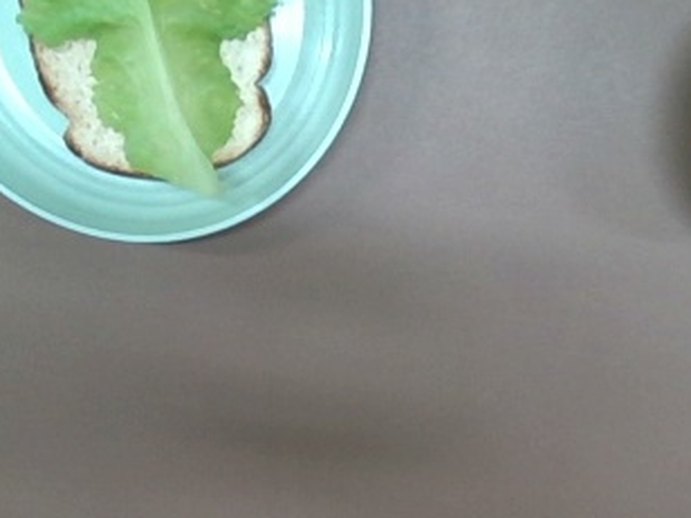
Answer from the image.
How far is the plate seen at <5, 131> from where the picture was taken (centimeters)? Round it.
~40 centimeters
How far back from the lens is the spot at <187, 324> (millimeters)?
~424 millimeters
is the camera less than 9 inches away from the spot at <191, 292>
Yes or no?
No
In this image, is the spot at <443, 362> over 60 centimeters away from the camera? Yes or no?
No
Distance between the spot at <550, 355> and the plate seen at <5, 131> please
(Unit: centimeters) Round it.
~27 centimeters
